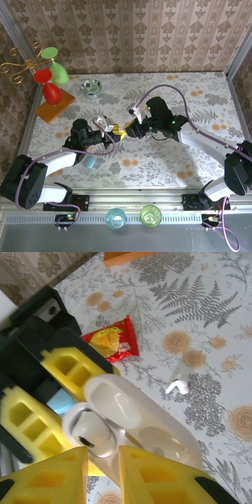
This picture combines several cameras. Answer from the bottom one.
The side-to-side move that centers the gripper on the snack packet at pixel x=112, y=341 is 2.1 cm right.
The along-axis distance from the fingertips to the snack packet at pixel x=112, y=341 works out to 27.1 cm.
